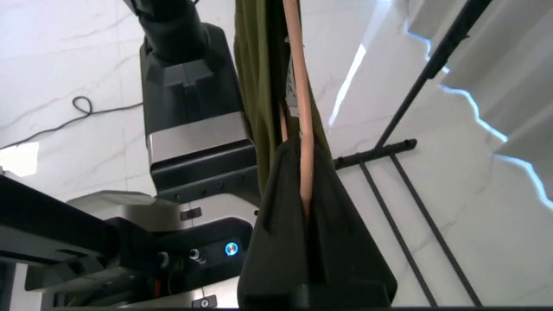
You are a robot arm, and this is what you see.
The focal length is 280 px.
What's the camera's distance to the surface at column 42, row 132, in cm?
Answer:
114.5 cm
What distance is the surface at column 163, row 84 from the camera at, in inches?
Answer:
17.3 in
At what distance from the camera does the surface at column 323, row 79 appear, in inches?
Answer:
54.0 in
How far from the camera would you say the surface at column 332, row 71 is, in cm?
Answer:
140.3 cm
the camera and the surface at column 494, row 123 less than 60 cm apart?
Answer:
No
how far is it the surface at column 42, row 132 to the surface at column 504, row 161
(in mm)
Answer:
1940 mm
